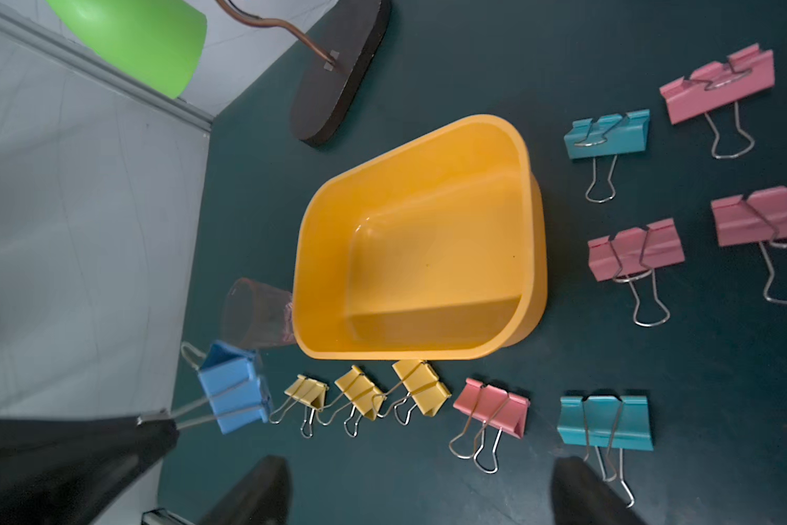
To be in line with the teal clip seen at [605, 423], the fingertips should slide 122 millimetres to the right.
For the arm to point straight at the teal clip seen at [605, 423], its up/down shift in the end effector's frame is 90 millimetres down.
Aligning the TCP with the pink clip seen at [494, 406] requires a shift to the right.
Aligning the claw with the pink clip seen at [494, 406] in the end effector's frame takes 61 millimetres to the right and 114 millimetres down.
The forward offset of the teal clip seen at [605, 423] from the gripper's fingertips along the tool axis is 102 millimetres.
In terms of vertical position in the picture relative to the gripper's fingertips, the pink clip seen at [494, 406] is further up.
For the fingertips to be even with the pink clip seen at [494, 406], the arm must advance 138 millimetres.
